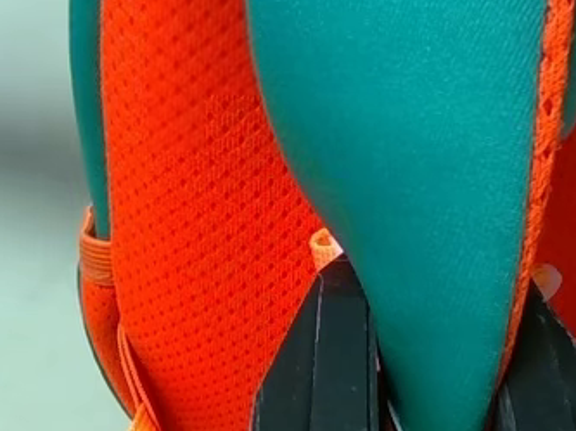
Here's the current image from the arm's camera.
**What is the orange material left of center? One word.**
Mesh

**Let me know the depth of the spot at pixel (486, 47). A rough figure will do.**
about 7 centimeters

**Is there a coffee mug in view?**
No, there is no coffee mug in view.

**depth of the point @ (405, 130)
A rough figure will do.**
about 8 centimeters

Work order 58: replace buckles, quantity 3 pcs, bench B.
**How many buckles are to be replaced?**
3 pcs

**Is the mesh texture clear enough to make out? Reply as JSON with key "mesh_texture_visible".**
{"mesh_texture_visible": true}

